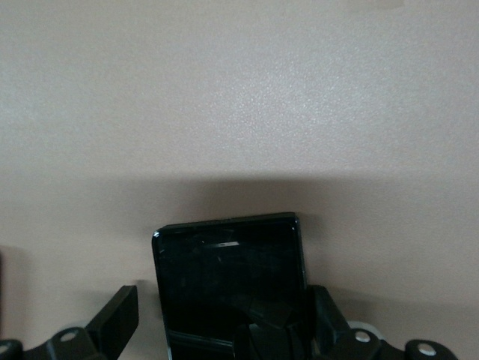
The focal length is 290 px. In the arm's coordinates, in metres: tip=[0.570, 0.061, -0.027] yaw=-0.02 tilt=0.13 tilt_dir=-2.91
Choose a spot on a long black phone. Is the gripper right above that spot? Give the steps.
Long black phone: pixel (228, 285)
Where the gripper would land: (223, 293)
Gap right in the picture: about 0.009 m
Gap up in the picture: about 0.020 m
Picture right, in the arm's axes = (cos(yaw), sin(yaw)) = (cos(-0.02), sin(-0.02)) = (1.000, -0.020)
Picture up, in the arm's axes = (-sin(yaw), cos(yaw)) = (0.020, 1.000)
Move = gap right * picture right + gap up * picture up = 0.009 * (1.000, -0.020) + 0.020 * (0.020, 1.000) = (0.009, 0.020) m
New position = tip + move = (0.570, 0.061) + (0.009, 0.020) = (0.579, 0.081) m
Distance to move = sqrt(0.009^2 + 0.020^2) = 0.022 m
Lined up (within 0.02 m)? 0.022 >= 0.02, so no
